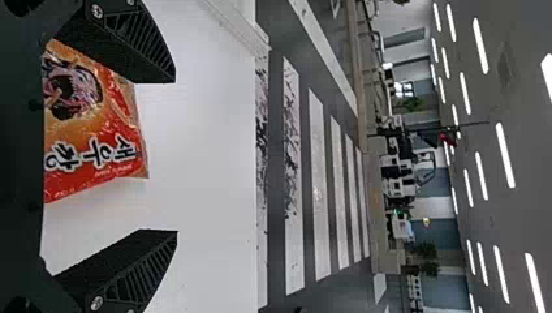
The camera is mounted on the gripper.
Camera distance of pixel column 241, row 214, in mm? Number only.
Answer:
569
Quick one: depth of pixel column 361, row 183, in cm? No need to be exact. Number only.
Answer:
600
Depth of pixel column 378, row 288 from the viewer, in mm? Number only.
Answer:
6255
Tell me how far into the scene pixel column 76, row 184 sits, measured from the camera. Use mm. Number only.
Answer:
264
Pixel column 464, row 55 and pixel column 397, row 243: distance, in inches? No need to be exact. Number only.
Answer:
227
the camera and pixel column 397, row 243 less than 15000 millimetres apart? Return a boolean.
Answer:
True
